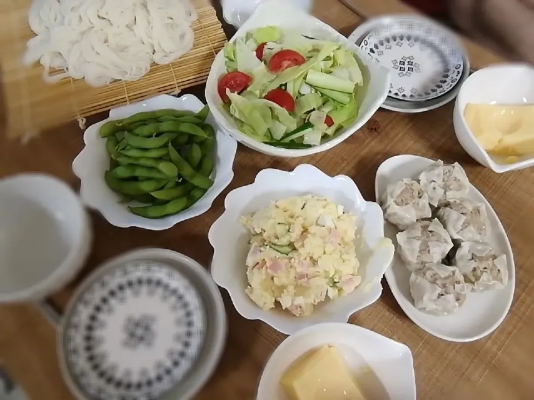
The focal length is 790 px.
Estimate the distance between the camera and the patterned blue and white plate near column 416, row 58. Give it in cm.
82.7 centimetres

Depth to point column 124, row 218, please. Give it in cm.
69.1 centimetres

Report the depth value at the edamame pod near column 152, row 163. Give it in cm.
70.8 centimetres

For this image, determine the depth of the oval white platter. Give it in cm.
70.1 centimetres

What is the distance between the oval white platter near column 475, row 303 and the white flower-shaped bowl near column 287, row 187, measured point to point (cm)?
19.6 centimetres

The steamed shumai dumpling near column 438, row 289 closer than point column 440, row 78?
yep

